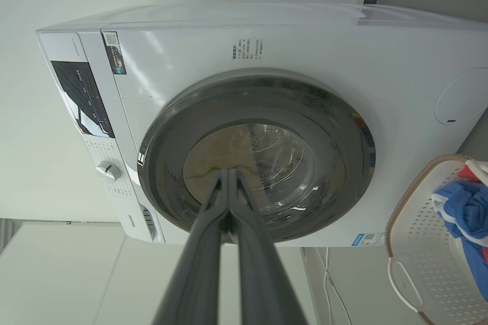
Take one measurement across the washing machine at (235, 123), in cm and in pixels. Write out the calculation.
True span ≈ 81.0 cm
Edge pixels: (72, 122), (472, 126)
Span in pixels = sqrt((472 - 72)^2 + (126 - 122)^2) = 400 px
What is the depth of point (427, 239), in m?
0.516
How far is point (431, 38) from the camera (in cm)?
33.7
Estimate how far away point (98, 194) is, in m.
1.427
